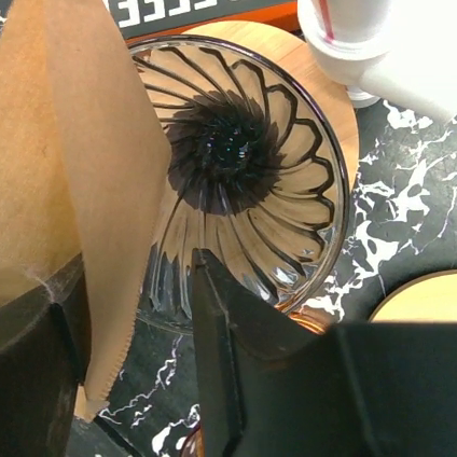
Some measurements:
1. The tan paper coffee filter located at <72, 150> right of the gripper?
no
